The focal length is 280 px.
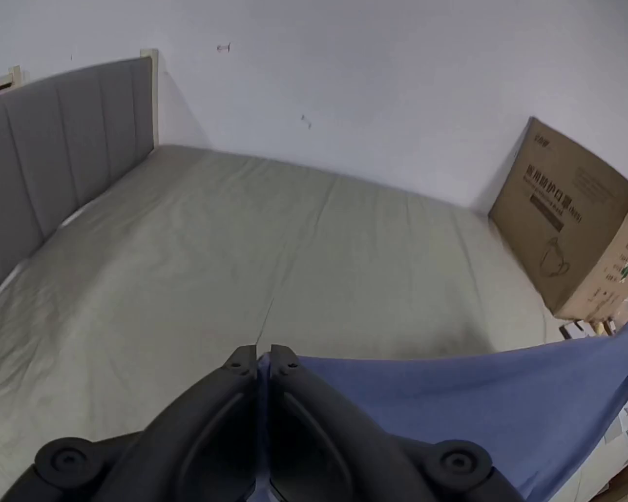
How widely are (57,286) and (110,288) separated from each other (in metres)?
0.119

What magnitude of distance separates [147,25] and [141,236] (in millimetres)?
815

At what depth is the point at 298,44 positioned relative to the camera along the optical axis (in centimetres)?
74.9

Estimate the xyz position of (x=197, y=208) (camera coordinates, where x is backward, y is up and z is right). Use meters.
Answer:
(-0.661, 0.107, -0.298)

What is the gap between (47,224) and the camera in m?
0.434

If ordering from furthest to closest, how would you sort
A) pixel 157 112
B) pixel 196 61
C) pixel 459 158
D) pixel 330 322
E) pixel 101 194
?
pixel 459 158 > pixel 157 112 > pixel 196 61 > pixel 101 194 > pixel 330 322

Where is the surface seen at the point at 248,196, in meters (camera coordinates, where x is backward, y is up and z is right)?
(-0.760, 0.155, -0.185)

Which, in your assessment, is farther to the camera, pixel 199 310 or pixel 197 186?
pixel 197 186

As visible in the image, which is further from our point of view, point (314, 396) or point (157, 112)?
point (157, 112)

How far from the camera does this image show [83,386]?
276 millimetres

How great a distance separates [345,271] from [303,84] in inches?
26.04

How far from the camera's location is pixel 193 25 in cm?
67.3

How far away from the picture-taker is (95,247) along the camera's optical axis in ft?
1.538

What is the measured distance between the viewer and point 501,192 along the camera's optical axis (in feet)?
3.531

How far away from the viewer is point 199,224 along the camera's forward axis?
2.022 feet

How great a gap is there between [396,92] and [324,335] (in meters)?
0.839

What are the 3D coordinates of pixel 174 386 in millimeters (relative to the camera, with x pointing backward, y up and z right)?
(-336, -202, -192)

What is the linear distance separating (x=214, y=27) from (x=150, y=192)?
2.018 ft

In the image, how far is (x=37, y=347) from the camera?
0.903 ft

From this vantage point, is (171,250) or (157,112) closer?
(171,250)

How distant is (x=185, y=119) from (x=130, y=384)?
0.943 meters

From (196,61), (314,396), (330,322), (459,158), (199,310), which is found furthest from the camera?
(459,158)

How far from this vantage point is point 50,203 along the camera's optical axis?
429mm
